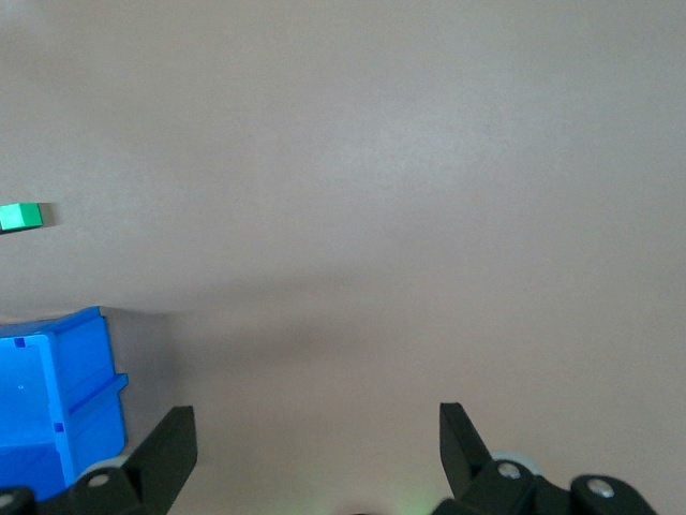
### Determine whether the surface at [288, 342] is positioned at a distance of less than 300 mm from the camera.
No.

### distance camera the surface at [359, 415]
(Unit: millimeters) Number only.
679

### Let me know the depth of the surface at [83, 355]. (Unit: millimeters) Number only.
597

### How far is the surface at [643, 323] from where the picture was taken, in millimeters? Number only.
643

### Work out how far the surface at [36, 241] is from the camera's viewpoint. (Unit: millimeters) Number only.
651

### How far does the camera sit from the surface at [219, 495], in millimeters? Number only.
709

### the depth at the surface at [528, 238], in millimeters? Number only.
629

